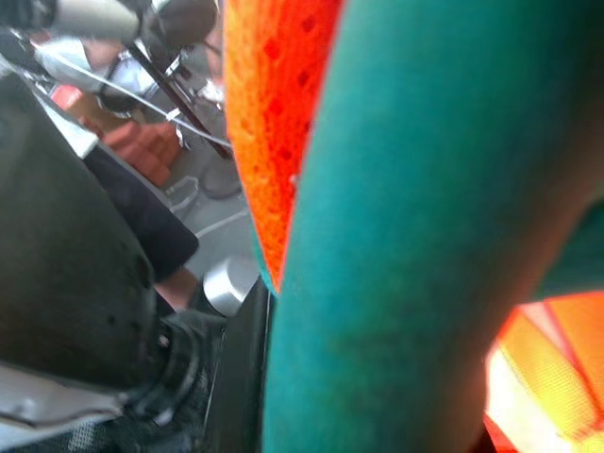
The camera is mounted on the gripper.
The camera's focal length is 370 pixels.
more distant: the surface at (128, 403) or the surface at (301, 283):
The surface at (128, 403)
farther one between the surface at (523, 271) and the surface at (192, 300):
The surface at (192, 300)
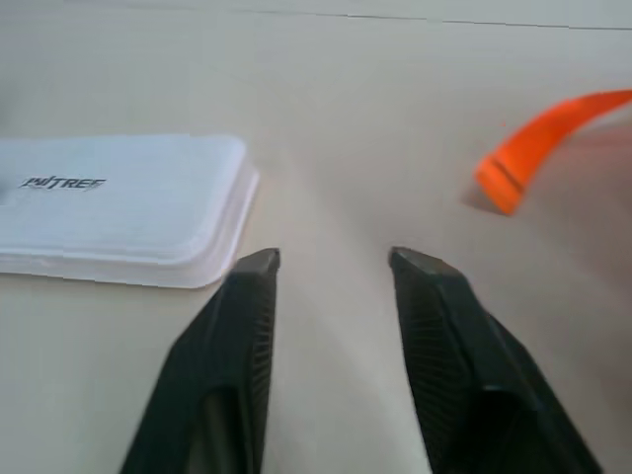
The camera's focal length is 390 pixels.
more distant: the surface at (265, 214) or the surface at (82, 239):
The surface at (265, 214)
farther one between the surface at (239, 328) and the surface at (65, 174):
The surface at (65, 174)
